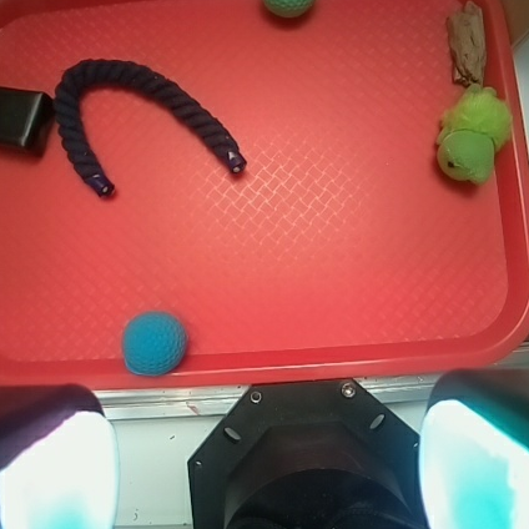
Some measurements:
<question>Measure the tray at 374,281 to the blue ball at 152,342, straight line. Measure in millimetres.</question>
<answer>152 millimetres</answer>
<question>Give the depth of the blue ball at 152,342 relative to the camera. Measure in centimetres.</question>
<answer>25 centimetres</answer>
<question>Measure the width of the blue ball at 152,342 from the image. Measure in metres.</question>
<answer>0.04 metres</answer>
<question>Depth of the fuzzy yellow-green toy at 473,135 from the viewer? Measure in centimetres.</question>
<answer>26 centimetres</answer>
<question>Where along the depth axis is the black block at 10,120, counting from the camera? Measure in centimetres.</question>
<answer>28 centimetres</answer>
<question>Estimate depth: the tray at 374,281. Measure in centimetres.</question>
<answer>28 centimetres</answer>
